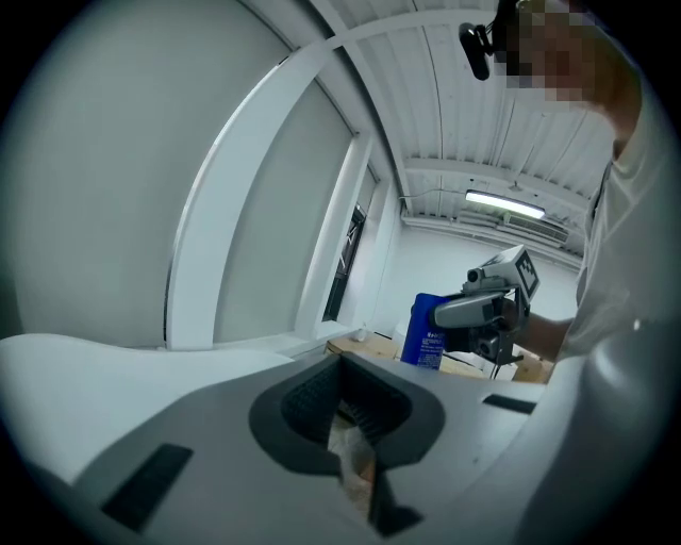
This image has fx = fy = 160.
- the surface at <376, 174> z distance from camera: 211.9 cm
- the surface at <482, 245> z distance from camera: 269.0 cm
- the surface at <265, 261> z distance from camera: 100.9 cm
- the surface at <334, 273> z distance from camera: 139.5 cm
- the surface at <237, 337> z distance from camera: 92.2 cm
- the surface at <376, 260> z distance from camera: 226.6 cm
